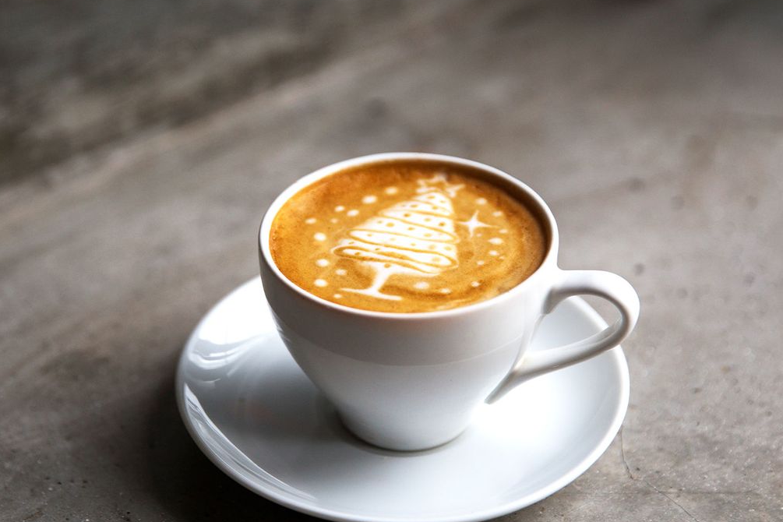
| distance between the white ceramic cup at (432, 346) and the white ceramic saucer at (378, 481) | 53 mm |
| length of the espresso drink | 90 mm |
| the white ceramic cup at (432, 346) physical width | 90 mm |
| the cup rim at (395, 157) size along longest axis | 99 mm |
| the espresso drink distance to camera | 449 mm |
| the cup rim at (395, 157) → the espresso drink at (406, 237) length | 45 mm |
